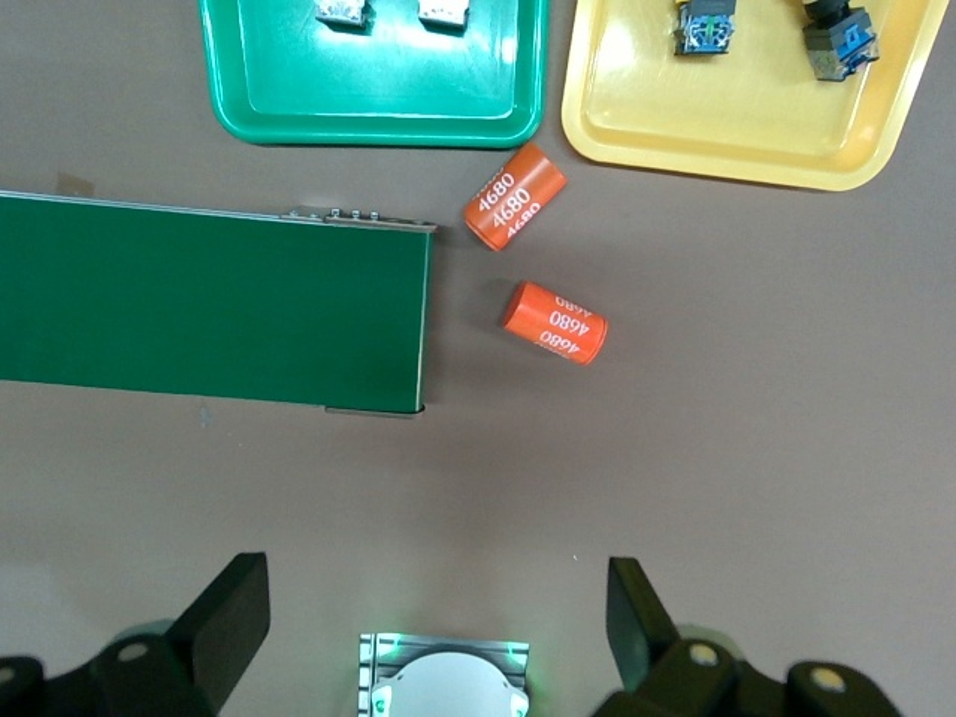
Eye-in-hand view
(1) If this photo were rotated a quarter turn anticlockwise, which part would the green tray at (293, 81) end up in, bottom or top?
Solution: Bottom
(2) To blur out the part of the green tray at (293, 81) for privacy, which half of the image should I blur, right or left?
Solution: Left
